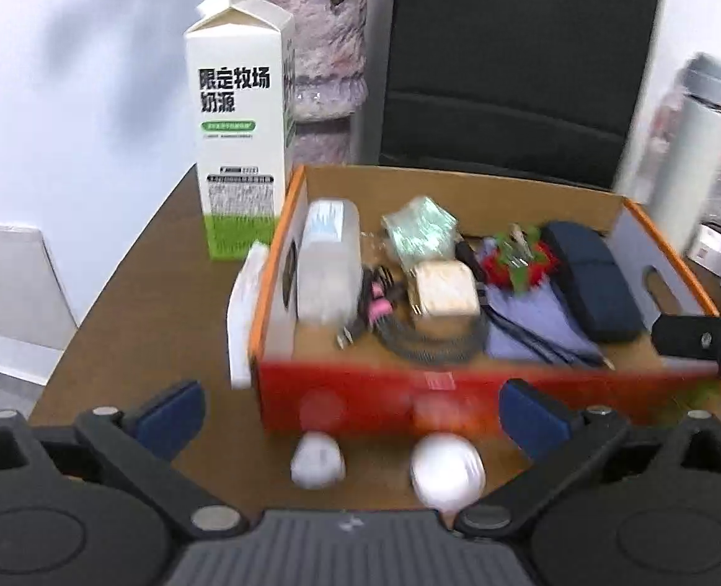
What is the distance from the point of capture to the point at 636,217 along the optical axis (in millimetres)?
385

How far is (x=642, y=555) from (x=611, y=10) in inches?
17.44

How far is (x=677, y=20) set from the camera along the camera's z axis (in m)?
0.394

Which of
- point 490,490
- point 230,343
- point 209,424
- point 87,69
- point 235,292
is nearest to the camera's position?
point 490,490

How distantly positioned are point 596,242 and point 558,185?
0.065 m

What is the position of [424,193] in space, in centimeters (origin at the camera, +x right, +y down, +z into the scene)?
(5.8, -8.9, 41.0)

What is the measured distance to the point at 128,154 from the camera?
0.576 meters

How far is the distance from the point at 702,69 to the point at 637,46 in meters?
0.072

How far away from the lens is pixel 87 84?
506mm

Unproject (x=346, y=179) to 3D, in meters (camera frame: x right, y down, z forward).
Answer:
(-0.012, -0.100, 0.401)

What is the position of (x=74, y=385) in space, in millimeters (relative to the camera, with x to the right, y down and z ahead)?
(-202, 68, 280)

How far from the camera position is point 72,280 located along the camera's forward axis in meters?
0.748

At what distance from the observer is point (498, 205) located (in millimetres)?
416

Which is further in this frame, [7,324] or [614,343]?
[7,324]

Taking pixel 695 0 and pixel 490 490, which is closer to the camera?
pixel 490 490

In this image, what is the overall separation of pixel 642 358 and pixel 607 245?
118 millimetres

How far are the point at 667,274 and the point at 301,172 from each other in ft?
1.077

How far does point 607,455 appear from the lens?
0.078 metres

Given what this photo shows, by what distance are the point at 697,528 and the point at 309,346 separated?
0.949 ft

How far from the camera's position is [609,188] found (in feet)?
1.416

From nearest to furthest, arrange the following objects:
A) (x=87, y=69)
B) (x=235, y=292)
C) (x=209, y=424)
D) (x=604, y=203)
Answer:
(x=209, y=424) < (x=235, y=292) < (x=604, y=203) < (x=87, y=69)

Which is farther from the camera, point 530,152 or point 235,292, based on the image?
point 530,152

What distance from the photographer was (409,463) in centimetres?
26.3
